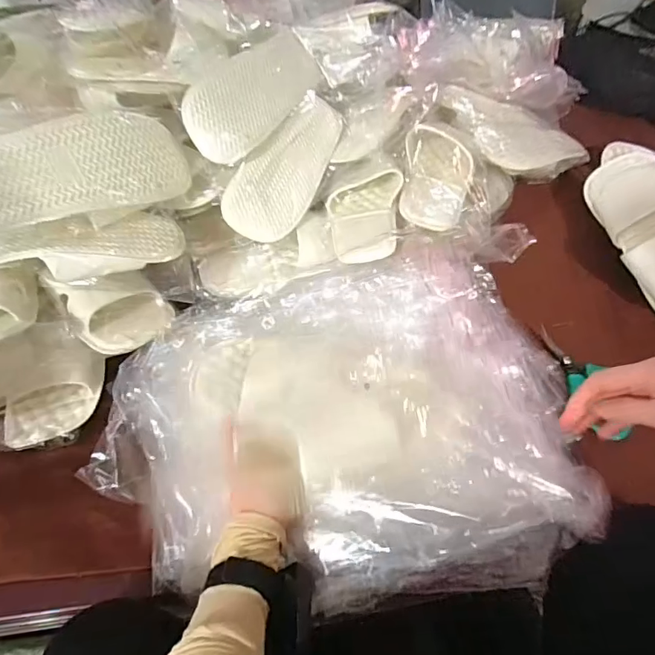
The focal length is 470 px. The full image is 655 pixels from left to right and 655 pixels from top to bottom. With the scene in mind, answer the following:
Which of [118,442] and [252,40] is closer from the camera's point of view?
[118,442]

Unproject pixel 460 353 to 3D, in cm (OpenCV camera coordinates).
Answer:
(15.7, 3.1, 55.2)

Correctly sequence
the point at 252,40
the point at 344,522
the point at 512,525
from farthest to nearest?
1. the point at 252,40
2. the point at 344,522
3. the point at 512,525

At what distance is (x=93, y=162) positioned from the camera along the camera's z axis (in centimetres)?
52.4

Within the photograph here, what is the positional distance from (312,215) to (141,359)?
295mm

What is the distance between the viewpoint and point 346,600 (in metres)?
0.444

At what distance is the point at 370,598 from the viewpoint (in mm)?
445

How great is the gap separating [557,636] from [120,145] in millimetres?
701

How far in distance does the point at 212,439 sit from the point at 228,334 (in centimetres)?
12.2

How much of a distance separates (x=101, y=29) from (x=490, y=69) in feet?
2.183

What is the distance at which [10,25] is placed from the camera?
552 mm

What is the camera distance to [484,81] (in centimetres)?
83.6

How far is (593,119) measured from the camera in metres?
0.853

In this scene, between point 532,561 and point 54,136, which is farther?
point 54,136

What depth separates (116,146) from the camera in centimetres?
54.4

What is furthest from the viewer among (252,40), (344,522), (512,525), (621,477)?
(252,40)

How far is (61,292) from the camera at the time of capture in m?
0.525

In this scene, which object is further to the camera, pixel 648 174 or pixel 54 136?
pixel 648 174

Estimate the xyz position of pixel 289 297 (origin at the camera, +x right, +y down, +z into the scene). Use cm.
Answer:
(-5.0, -3.9, 61.1)

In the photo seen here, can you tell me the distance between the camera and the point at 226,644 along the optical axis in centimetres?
33.5

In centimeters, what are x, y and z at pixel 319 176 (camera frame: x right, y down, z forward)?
(-1.0, -20.2, 62.7)

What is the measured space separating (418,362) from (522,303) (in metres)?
0.232

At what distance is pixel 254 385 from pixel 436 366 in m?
0.219
